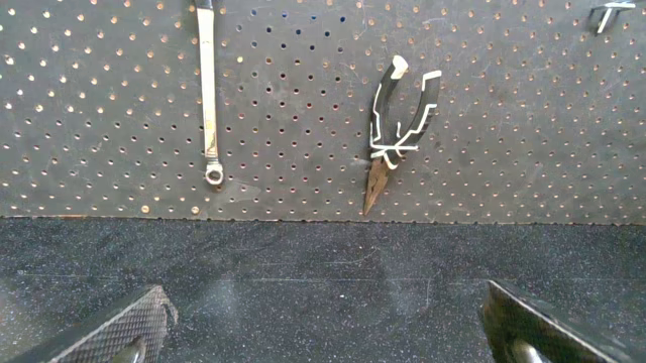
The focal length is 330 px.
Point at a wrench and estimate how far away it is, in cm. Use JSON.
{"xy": [214, 174], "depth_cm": 34.3}
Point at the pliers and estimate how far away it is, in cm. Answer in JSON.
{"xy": [389, 147], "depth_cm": 32.7}
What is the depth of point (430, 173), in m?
0.361
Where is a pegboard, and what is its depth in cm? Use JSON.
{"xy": [528, 157], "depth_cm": 36.0}
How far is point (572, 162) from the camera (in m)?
0.367
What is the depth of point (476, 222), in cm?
39.2
